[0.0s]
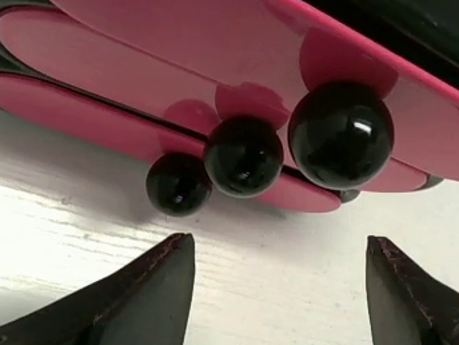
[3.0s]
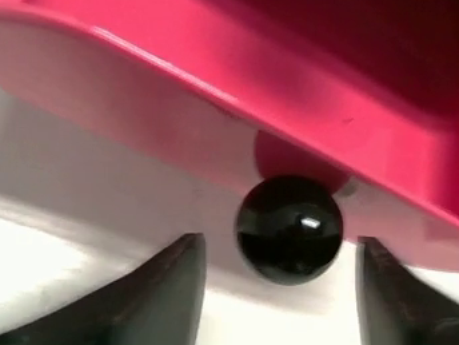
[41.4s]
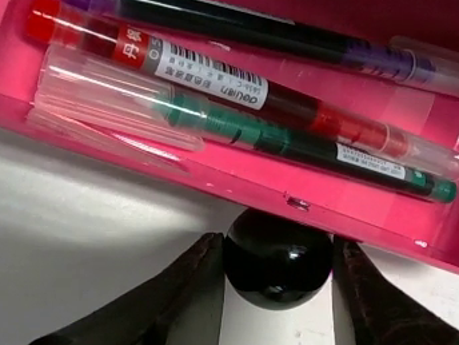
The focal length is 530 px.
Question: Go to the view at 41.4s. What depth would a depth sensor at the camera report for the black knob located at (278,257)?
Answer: 5.3 inches

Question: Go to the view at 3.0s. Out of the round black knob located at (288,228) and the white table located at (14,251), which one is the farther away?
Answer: the white table

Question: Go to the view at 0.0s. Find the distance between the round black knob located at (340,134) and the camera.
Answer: 5.4 inches

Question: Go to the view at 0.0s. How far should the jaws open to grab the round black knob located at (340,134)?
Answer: 1.1 inches

